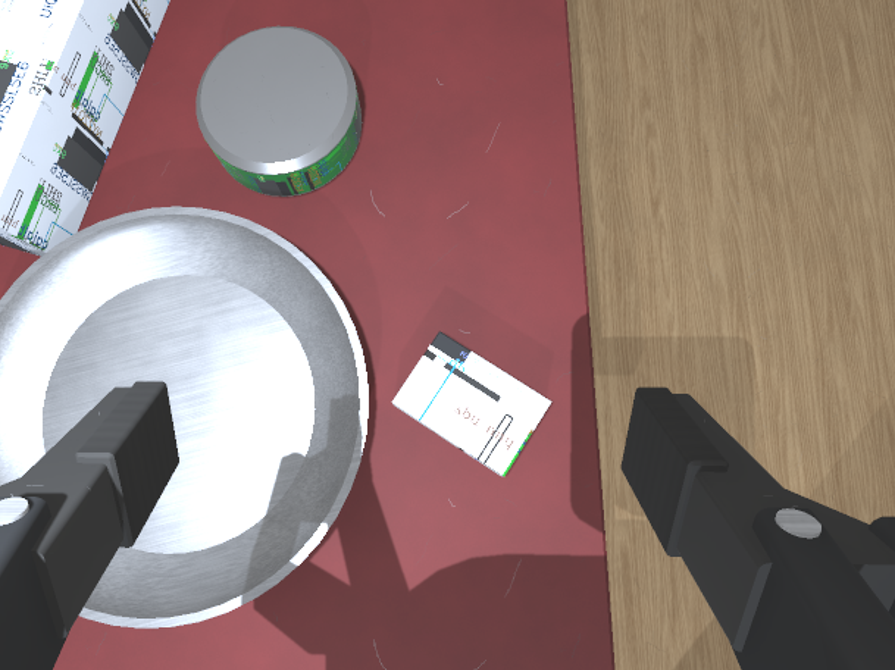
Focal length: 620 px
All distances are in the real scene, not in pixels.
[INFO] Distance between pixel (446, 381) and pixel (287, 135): 14.8 centimeters
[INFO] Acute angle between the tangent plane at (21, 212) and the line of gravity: 0°
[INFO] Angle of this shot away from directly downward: 12°
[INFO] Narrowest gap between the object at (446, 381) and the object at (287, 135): 10.6 centimeters
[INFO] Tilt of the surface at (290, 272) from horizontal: 43°
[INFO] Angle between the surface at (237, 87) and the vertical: 90°
